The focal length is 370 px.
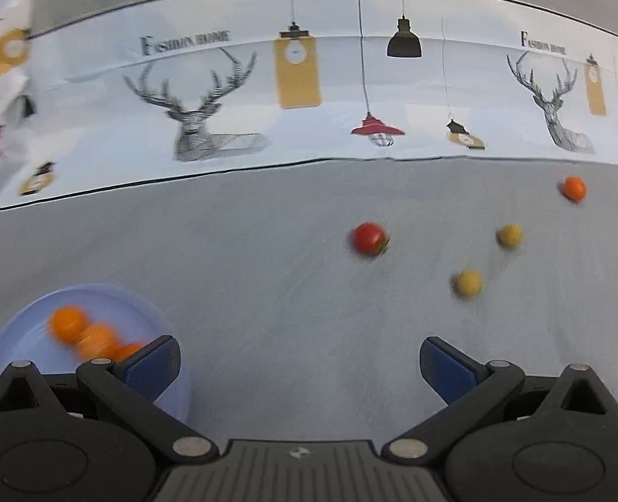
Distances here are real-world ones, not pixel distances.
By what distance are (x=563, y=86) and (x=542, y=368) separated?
0.56 meters

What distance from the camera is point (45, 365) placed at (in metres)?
0.25

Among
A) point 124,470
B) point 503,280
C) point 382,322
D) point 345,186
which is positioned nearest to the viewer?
point 124,470

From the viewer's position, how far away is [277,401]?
0.843 feet

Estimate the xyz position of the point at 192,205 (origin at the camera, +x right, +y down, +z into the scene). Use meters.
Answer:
(-0.126, -0.050, 0.383)

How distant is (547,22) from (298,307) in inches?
26.18

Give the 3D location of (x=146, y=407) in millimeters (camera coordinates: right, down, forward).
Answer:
(-36, 35, 71)

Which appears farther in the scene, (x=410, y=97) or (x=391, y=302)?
(x=410, y=97)

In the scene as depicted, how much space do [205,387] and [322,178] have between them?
0.26 metres

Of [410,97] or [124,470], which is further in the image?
[410,97]

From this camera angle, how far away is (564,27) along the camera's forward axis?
476mm

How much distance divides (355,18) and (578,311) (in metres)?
0.48

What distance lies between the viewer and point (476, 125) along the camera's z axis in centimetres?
51.8

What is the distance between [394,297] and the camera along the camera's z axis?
1.059 feet

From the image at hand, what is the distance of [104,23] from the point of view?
0.39 meters

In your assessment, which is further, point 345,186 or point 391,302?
point 345,186

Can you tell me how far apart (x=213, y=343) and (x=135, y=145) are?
1.029ft

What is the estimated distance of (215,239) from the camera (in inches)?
13.98

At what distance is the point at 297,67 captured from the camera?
0.48 m

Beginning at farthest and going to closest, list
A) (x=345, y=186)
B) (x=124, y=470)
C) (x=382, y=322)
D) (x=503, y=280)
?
(x=345, y=186) → (x=503, y=280) → (x=382, y=322) → (x=124, y=470)

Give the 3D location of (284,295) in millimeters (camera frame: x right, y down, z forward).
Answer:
(-21, 39, 319)

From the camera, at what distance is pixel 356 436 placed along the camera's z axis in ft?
0.79

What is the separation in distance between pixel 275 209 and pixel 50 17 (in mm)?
446
